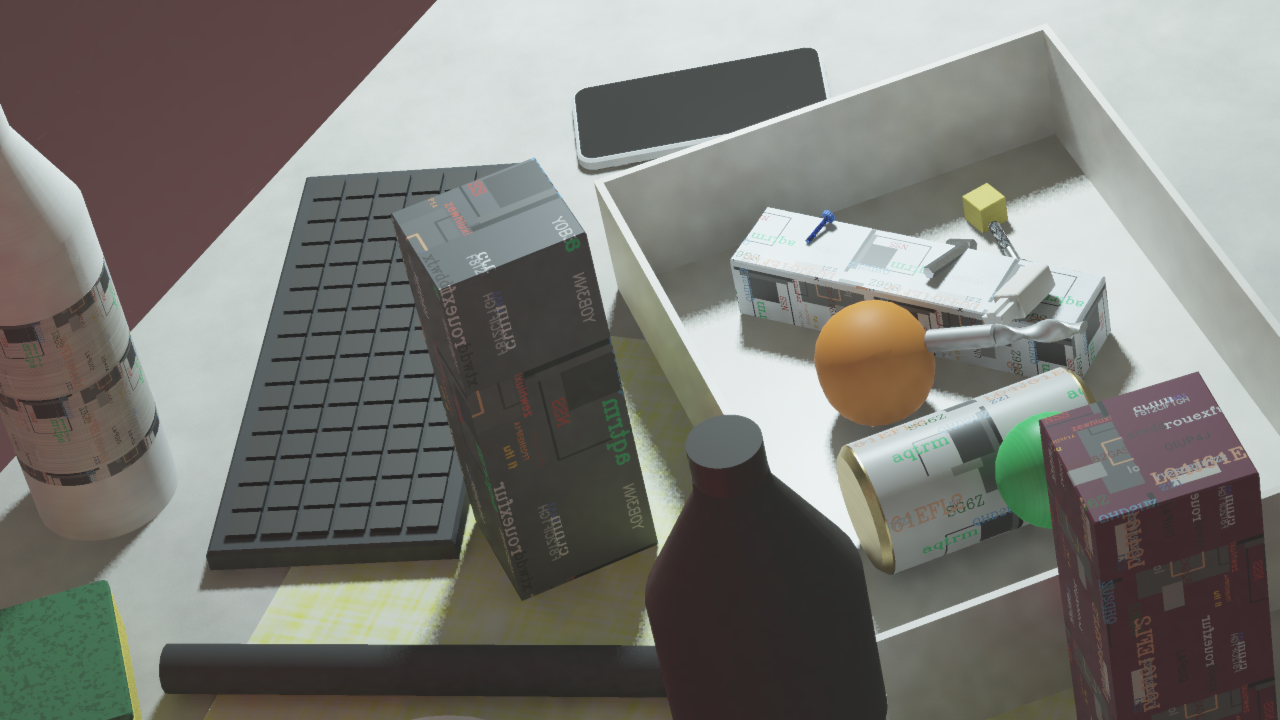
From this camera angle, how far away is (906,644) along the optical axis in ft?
5.322

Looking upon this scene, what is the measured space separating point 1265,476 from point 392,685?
435 millimetres

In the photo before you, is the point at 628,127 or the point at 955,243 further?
the point at 628,127

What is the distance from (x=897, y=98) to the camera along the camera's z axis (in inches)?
75.72

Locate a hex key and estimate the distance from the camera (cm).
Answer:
(949,256), 184.7 cm

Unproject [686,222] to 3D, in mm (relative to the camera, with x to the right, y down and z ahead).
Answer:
(25, -74, 1928)

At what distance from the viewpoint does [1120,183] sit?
1.886 metres

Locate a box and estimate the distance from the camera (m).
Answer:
(527, 376), 1.694 m

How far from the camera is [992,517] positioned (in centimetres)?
171.7

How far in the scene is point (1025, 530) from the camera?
175.3cm

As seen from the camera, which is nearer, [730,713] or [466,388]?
[730,713]

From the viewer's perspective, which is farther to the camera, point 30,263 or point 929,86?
point 929,86

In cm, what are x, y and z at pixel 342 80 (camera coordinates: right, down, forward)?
(-27.7, -26.0, 334.8)

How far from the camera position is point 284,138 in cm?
329.6

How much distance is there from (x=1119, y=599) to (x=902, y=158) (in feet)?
1.639

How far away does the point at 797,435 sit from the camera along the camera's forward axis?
6.004 ft

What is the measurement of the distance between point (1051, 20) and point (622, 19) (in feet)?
0.837

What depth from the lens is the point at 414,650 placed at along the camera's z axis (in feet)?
5.676

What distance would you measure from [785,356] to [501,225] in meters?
0.255
